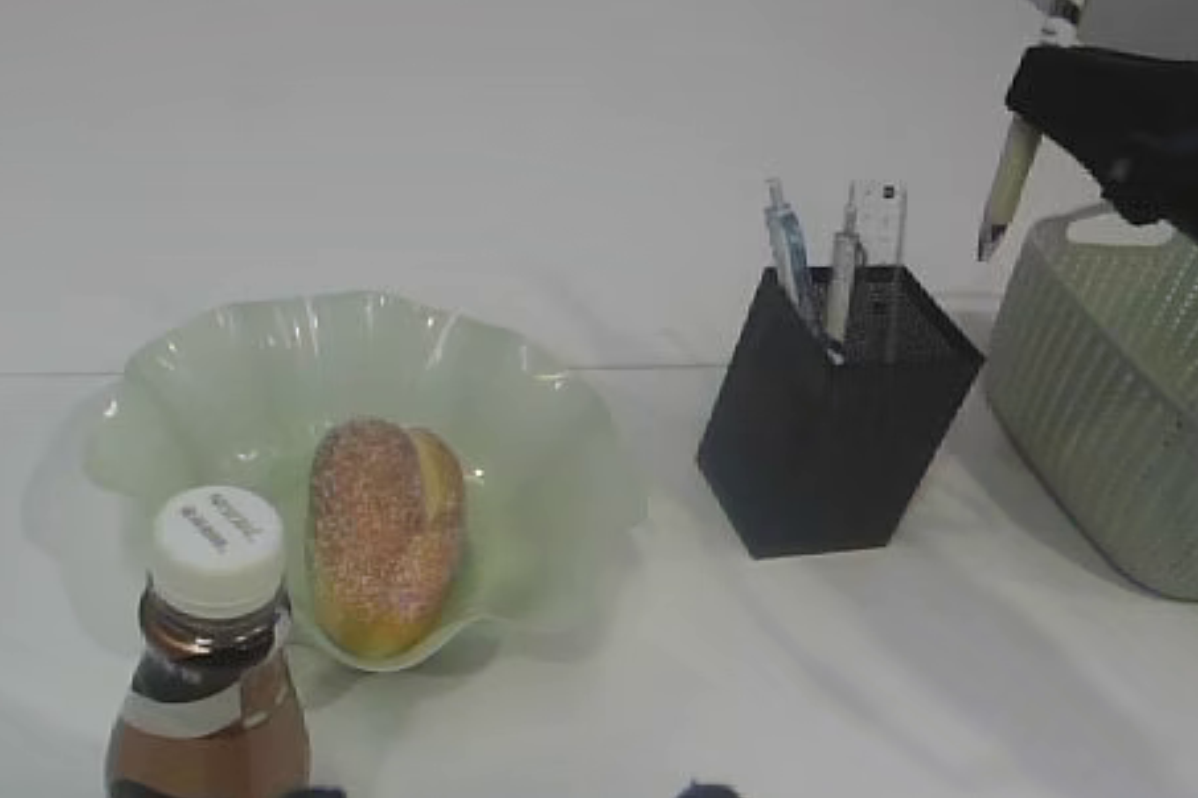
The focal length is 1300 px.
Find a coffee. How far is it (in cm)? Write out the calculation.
Pixel: (199, 714)
Edges: (120, 712), (302, 712)
Apparent size = 302 − 120 = 182 px
Physical size ≈ 4.8 cm
Depth = focal length × physical size / apparent size = 1300 × 4.8 / 182 = 34.3 cm
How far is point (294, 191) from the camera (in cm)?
76.1
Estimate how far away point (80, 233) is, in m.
0.691
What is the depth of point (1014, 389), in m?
0.677
